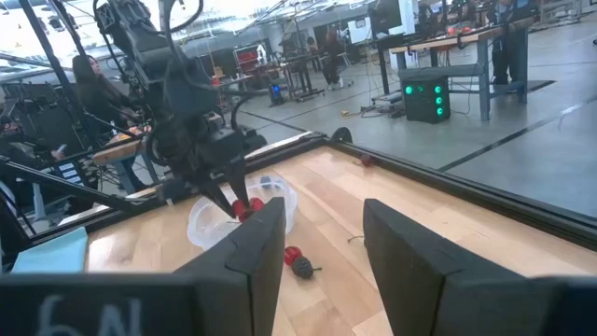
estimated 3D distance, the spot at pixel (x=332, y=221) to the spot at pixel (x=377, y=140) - 2.9 m
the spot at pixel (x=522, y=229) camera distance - 0.3 m
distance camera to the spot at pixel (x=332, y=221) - 0.5 m
